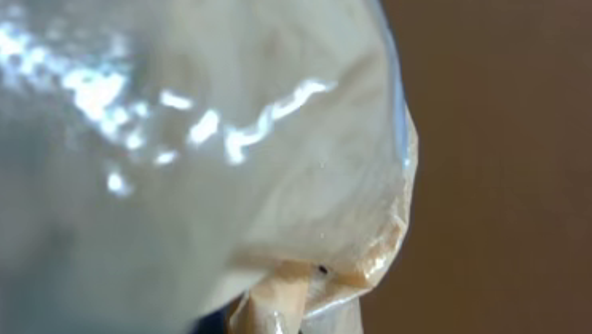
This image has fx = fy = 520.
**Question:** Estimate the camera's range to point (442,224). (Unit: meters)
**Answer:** 0.332 meters

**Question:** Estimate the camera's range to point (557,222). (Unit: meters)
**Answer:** 0.344 meters

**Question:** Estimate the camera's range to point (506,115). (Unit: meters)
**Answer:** 0.277 meters

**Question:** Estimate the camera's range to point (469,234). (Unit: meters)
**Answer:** 0.342 meters

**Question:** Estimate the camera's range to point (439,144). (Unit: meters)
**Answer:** 0.285 meters

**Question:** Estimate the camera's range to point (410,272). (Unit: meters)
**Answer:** 0.364 meters

